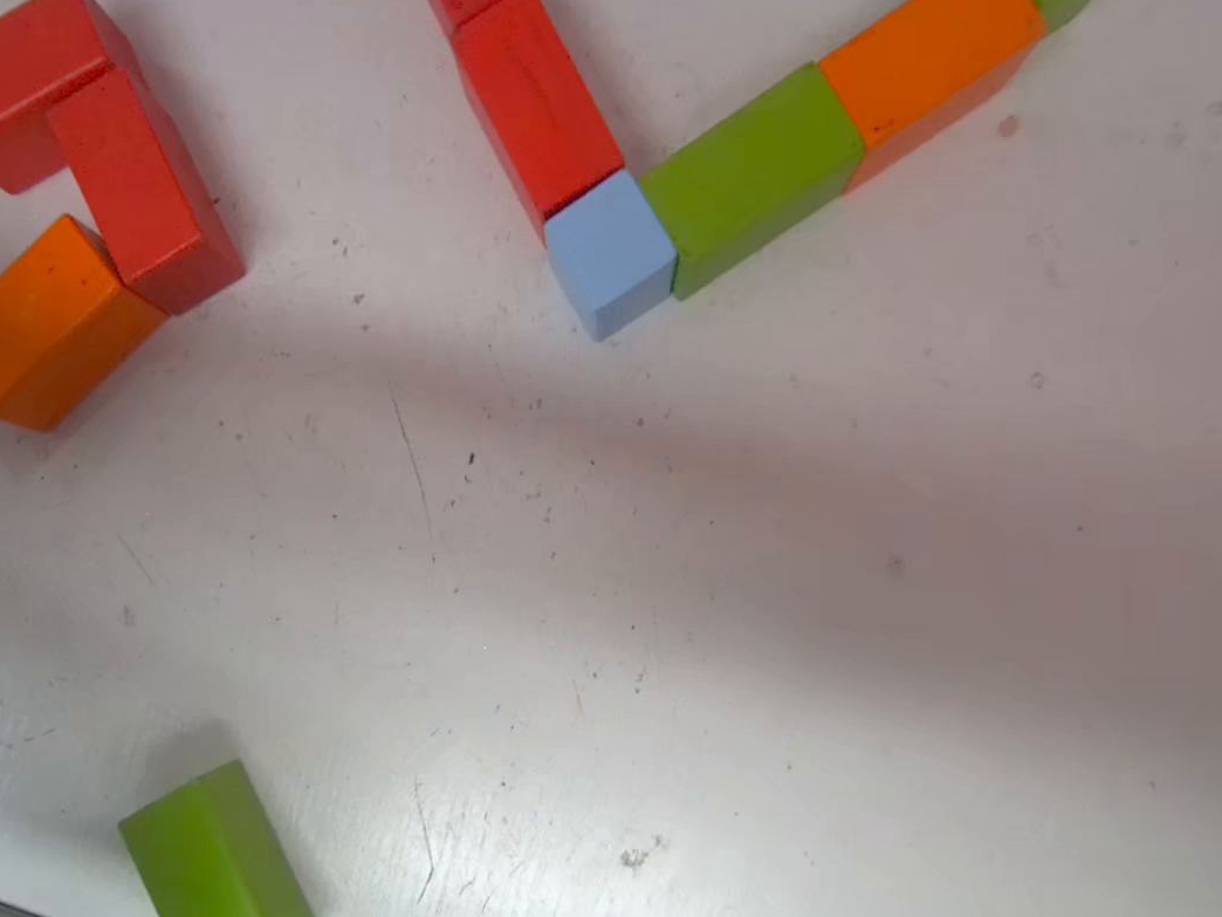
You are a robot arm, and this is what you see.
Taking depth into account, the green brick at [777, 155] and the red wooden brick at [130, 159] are 20.0 centimeters apart.
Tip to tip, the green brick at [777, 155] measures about 6.3 centimeters.
